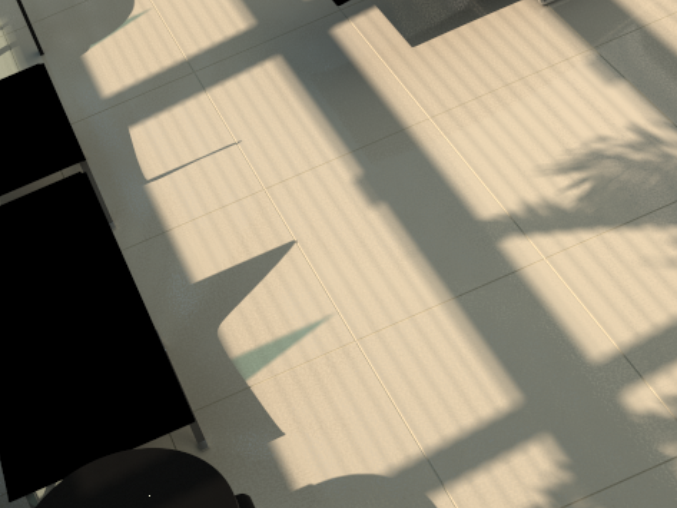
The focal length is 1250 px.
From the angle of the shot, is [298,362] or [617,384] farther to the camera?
[298,362]

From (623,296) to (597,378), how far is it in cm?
42

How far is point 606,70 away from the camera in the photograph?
5928mm

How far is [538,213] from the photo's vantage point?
17.4 ft

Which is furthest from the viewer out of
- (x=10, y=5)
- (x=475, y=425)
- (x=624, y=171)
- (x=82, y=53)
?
(x=10, y=5)

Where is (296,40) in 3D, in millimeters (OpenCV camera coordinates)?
(-216, -1052, 6684)

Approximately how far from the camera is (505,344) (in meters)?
4.79

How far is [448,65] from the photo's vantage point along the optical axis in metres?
6.23

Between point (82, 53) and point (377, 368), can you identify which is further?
point (82, 53)

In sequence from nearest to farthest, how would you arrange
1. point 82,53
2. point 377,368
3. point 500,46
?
point 377,368 < point 500,46 < point 82,53

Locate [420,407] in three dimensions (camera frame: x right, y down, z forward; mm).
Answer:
(305, 565, 4636)

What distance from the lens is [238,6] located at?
706 centimetres

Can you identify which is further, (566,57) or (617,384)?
(566,57)

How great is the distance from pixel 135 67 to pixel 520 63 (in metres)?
2.04

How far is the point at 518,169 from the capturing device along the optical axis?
5.54 m

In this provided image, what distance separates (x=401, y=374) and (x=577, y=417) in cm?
71

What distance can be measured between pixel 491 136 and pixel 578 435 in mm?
1784

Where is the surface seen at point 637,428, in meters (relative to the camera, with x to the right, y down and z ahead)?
(1.04, 0.61, 4.36)

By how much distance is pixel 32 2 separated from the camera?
7.62m

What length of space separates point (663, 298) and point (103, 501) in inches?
91.6

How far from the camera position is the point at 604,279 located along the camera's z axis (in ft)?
16.2

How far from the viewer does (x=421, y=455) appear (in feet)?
14.6

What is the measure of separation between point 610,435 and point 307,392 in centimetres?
117
